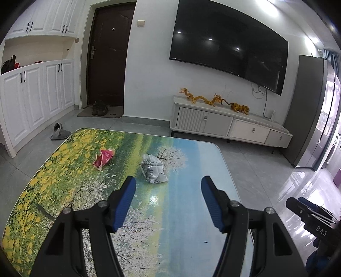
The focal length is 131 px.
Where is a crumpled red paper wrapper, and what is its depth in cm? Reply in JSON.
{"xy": [103, 159], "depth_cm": 31.0}
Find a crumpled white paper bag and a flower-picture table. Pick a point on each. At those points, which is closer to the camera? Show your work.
Crumpled white paper bag: pixel (154, 168), depth: about 29.6 cm
Flower-picture table: pixel (187, 213), depth: about 24.5 cm
Depths: 24.5 < 29.6
Closer to the camera: flower-picture table
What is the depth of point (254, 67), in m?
1.100
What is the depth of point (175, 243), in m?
0.184
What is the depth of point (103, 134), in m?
0.452
